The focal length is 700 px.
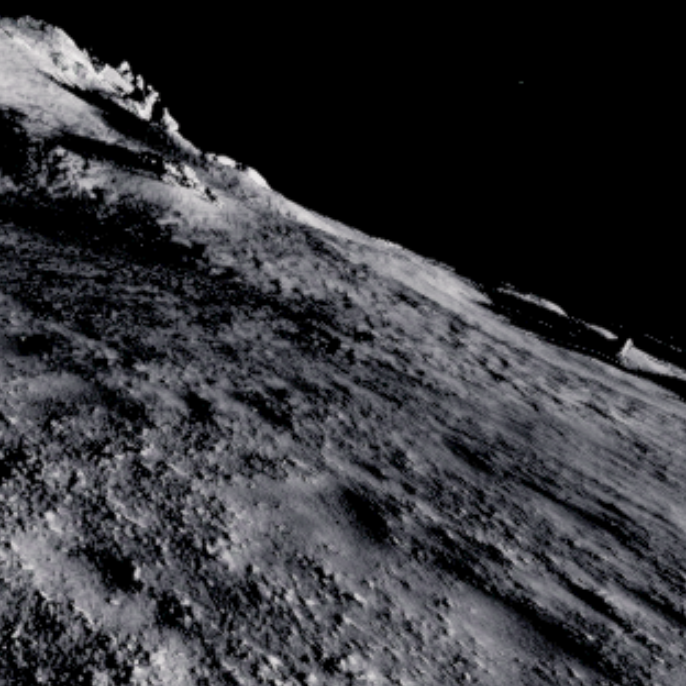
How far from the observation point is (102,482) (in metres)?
5.01

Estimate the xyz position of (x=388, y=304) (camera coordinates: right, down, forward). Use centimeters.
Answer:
(202, -203, 3322)

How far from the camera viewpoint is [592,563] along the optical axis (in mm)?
7503

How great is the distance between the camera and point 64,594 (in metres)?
3.55

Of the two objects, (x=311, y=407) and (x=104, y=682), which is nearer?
(x=104, y=682)

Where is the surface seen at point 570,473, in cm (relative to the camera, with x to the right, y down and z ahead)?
(339, 183, 1155)

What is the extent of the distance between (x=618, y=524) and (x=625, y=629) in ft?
12.2

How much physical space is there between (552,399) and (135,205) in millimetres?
23474

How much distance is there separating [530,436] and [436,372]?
4284 mm

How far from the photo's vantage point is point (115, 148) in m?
44.5

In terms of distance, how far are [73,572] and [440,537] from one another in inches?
140

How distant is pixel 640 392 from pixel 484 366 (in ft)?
81.3

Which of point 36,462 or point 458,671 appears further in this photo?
point 36,462

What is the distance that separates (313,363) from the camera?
13.0m

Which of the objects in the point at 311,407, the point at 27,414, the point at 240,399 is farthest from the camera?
the point at 311,407

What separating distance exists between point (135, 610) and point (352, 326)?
17844mm

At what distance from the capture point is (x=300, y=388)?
1054 centimetres

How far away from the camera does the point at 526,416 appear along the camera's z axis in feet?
52.2

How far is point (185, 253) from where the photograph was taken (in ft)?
88.9

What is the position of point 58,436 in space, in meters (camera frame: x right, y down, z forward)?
(-2.20, 0.67, 5.51)

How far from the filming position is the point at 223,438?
6.95m

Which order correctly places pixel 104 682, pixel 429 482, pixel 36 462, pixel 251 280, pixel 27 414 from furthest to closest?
pixel 251 280 → pixel 429 482 → pixel 27 414 → pixel 36 462 → pixel 104 682

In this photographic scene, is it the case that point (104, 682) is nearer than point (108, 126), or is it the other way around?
point (104, 682)
